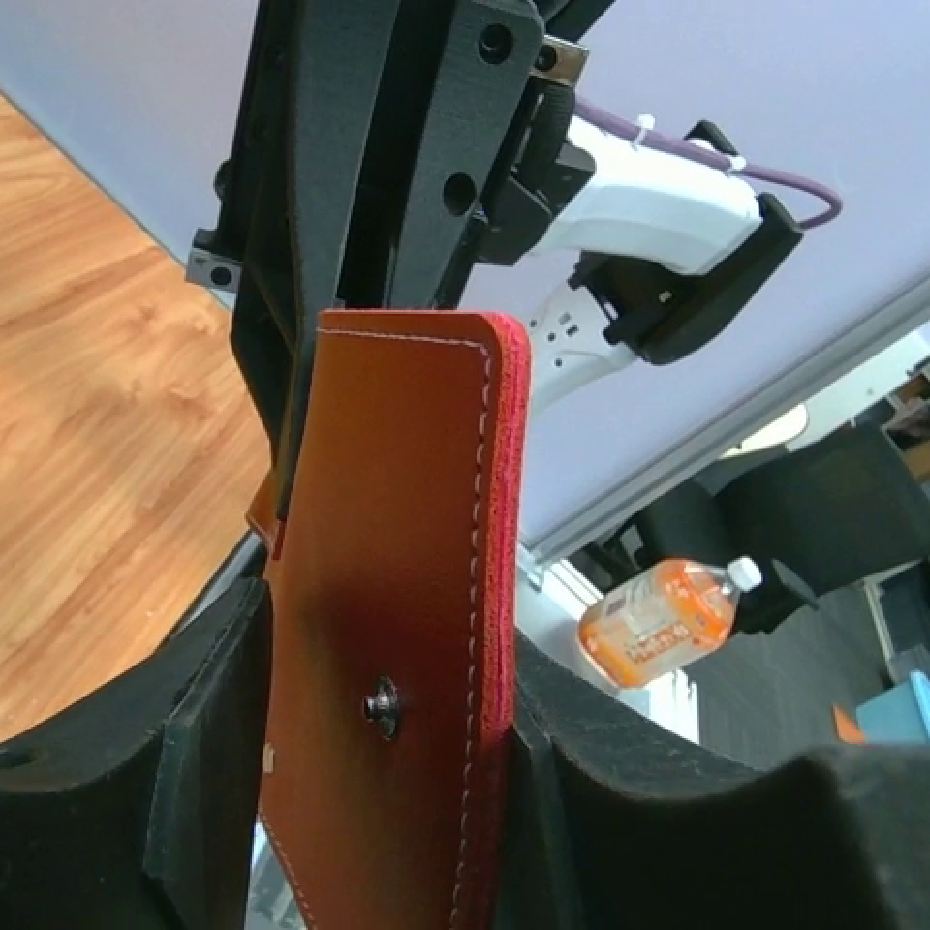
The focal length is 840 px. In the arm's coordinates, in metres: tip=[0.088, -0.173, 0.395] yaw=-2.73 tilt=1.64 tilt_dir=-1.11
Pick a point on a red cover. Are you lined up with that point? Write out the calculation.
Red cover: at (390, 572)
Spot straight below the gripper: left of the image
Gap right in the image ≈ -0.015 m, after correcting for the viewing angle (in raw pixels, the point is right of the landing spot)
Gap up in the image ≈ -0.024 m
Image right, in the arm's axes = (cos(yaw), sin(yaw)) = (cos(-2.73), sin(-2.73)) = (-0.916, -0.400)
Image up, in the arm's axes = (-sin(yaw), cos(yaw)) = (0.400, -0.916)
Move = gap right × image right + gap up × image up = -0.015 × (-0.916, -0.400) + (-0.024) × (0.400, -0.916) = (0.004, 0.028) m
Target = tip + move = (0.088, -0.173) + (0.004, 0.028) = (0.092, -0.145) m
Length of the move = √(0.004² + 0.028²) = 0.028 m
Lined up (within 0.02 m)? 0.028 ≥ 0.02, so no
